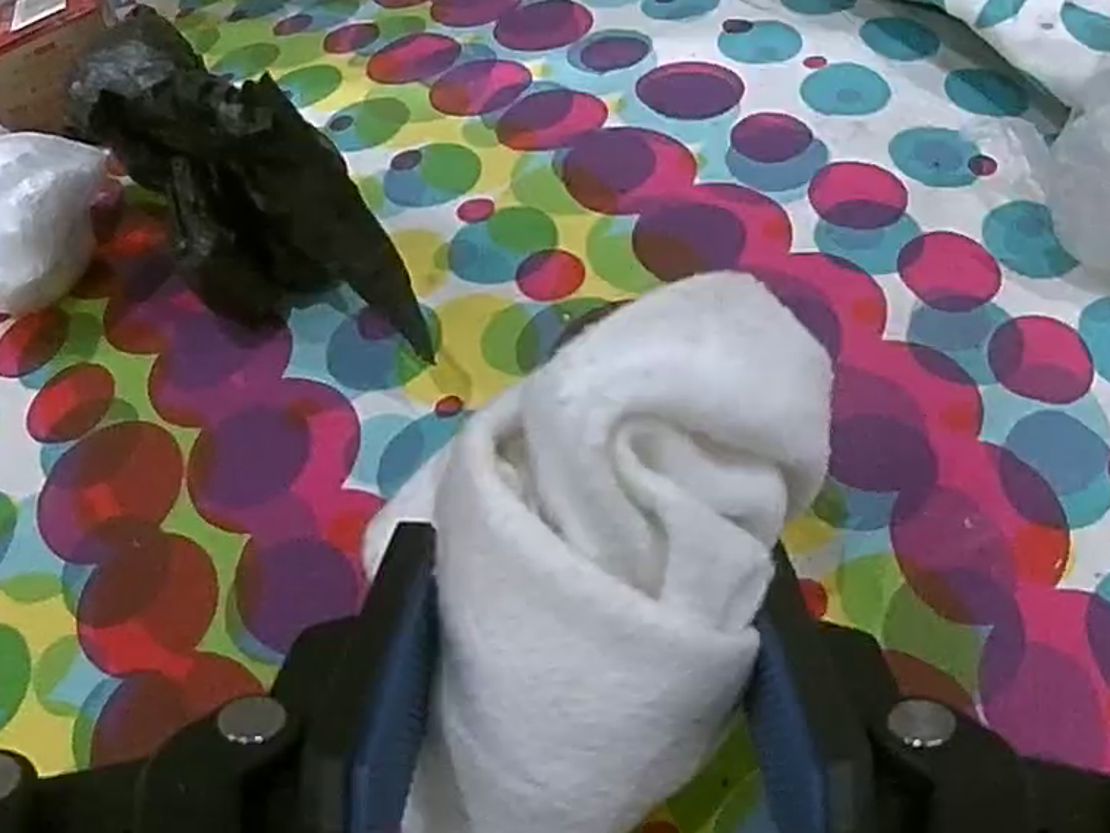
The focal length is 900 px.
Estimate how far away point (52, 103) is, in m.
0.239
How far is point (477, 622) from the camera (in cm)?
9.3
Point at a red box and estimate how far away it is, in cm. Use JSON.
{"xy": [46, 35], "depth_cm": 22.6}
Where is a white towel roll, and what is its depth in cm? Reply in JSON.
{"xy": [622, 558], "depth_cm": 9.1}
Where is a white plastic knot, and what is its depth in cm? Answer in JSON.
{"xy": [8, 206], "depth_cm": 17.4}
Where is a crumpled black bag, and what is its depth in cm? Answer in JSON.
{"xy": [244, 189], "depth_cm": 18.1}
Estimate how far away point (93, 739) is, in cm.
12.7
